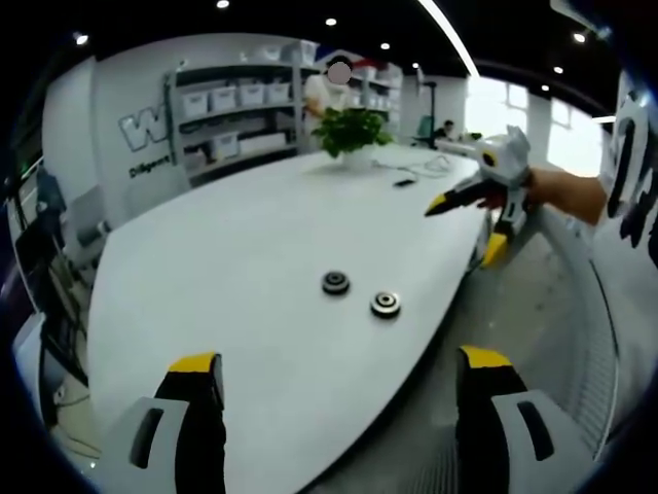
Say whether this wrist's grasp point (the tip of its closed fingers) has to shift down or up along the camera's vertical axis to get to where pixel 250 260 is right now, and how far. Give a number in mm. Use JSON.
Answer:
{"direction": "up", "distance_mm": 42}

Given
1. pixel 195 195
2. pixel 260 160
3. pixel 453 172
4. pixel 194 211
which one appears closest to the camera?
pixel 194 211

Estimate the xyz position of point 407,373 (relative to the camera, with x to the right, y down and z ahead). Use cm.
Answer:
(8.5, 14.2, 22.1)

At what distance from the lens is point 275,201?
0.675m

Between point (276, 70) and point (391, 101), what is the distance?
263.9 cm

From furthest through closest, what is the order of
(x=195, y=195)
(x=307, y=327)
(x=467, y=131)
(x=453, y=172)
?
(x=467, y=131) > (x=453, y=172) > (x=195, y=195) > (x=307, y=327)

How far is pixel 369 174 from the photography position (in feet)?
2.990

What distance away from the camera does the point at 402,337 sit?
0.869 feet

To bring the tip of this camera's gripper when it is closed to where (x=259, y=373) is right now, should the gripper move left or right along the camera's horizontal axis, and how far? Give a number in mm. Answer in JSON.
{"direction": "left", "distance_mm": 95}

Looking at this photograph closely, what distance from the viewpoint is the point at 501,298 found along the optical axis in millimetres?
276

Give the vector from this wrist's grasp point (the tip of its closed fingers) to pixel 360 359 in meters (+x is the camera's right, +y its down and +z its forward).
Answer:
(0.026, 0.071, 0.126)

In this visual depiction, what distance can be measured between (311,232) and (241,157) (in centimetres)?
211.4

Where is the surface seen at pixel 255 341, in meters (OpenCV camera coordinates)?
(-0.108, 0.119, 0.264)

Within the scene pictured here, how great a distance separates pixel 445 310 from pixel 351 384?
0.181 m

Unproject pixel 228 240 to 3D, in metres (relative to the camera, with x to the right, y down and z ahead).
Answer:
(-0.259, -0.030, 0.484)

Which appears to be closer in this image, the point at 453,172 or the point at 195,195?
the point at 195,195

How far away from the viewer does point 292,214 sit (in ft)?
1.906

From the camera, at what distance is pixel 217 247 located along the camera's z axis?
1.511ft

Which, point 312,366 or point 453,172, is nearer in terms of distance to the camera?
point 312,366

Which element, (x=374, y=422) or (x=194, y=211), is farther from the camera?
(x=194, y=211)

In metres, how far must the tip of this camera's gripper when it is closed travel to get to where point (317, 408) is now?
0.134

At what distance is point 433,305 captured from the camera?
30.6 centimetres

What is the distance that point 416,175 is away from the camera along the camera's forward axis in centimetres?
91.7

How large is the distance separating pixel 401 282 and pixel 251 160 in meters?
2.816

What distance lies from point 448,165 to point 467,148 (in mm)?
2443

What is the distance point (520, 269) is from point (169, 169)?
164.4 cm

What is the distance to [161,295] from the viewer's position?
0.324 metres
